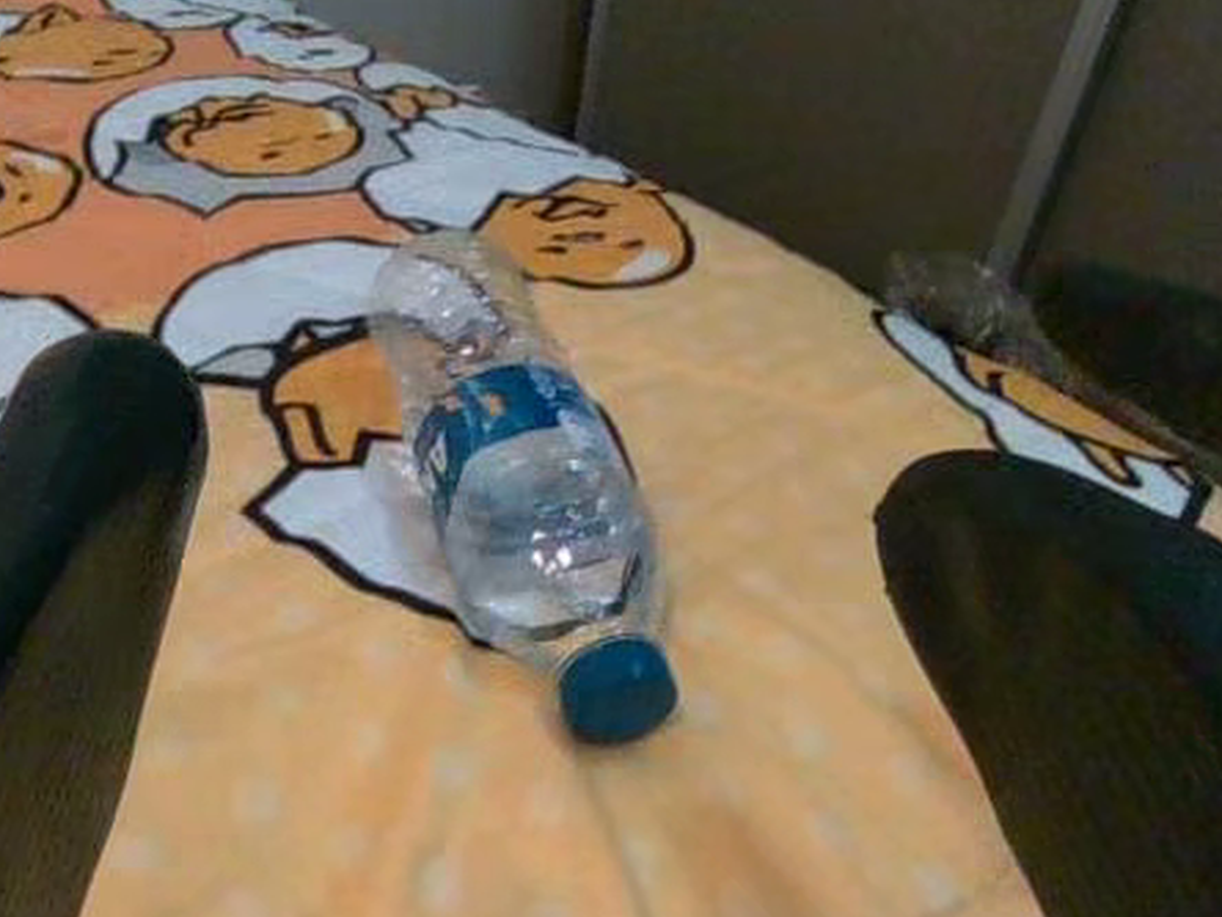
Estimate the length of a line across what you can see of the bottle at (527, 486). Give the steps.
True size ≈ 6.1 cm
Edges: (432, 516), (624, 457)
Size in the image = √((624 - 432)² + (516 - 457)²) = 201 px
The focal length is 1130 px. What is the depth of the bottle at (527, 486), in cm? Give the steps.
Depth = focal length × true size / size in the image = 1130 × 6.1 / 201 = 34.3 cm
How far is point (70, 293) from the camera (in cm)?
46.8
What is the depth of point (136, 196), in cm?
55.7
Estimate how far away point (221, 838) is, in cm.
25.8
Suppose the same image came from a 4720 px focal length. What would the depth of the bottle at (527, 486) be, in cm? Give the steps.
Depth = focal length × true size / size in the image = 4720 × 6.1 / 201 = 143.2 cm
